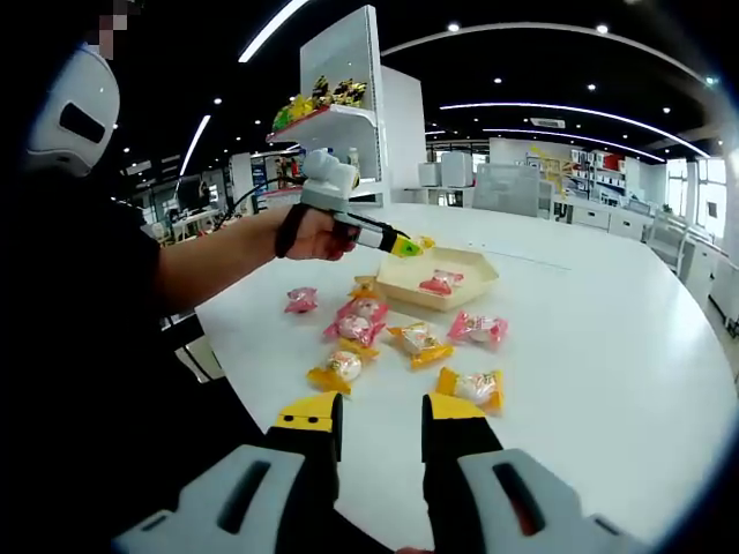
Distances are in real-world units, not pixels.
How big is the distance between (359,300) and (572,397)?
0.30 meters

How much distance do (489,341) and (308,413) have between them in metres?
0.24

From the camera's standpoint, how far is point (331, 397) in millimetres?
96

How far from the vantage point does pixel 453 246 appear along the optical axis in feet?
1.96

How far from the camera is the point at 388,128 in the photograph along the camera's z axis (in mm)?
2636

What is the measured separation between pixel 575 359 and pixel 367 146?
126.8cm

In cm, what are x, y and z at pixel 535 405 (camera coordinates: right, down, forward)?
(14.6, 11.9, 17.0)

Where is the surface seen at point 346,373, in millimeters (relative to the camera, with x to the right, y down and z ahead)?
(-31, 92, 222)

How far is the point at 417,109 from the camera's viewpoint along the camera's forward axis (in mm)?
3018

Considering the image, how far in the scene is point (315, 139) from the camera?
1.31 m

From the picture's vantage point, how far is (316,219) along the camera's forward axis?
0.31 metres

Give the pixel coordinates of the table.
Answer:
[601,346]

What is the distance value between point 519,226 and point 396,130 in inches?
104.53

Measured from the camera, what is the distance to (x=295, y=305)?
347 mm

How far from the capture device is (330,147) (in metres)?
1.27

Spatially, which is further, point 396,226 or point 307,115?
point 307,115

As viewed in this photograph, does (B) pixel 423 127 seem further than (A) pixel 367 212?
Yes

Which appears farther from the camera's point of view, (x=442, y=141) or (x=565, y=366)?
(x=442, y=141)
